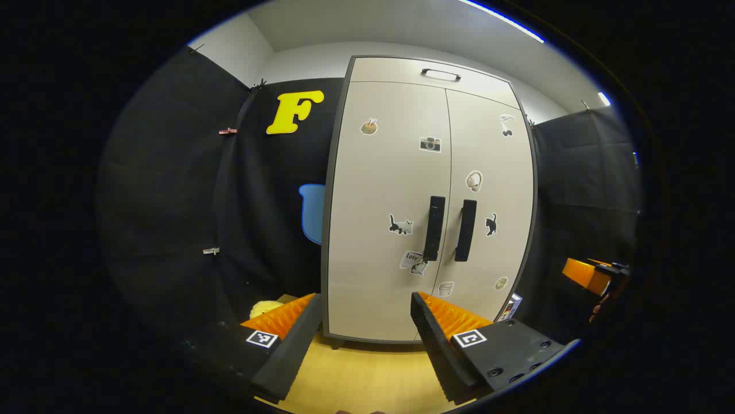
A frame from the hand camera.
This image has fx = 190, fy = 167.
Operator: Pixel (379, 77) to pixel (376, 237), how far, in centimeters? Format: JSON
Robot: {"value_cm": 48.0}
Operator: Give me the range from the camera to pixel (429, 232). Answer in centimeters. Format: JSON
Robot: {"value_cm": 34.5}
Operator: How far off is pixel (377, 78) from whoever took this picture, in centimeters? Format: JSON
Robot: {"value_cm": 38.0}
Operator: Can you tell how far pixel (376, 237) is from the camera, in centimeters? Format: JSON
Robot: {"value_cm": 39.1}
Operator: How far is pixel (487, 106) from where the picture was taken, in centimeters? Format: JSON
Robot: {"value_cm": 34.6}
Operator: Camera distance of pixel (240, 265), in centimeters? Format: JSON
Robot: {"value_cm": 80.9}
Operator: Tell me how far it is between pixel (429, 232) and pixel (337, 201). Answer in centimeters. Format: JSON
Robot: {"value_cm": 20.7}
